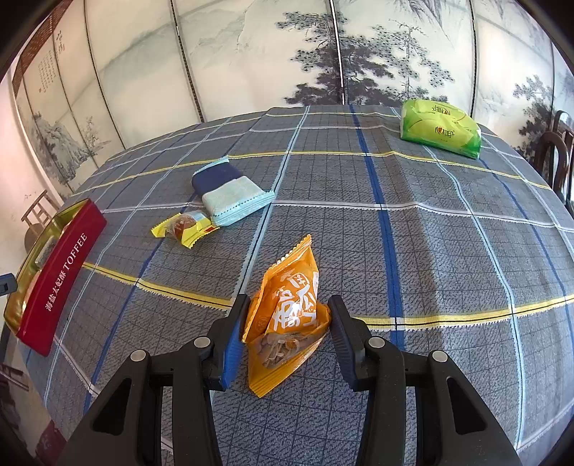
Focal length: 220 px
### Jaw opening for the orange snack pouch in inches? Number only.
1.5

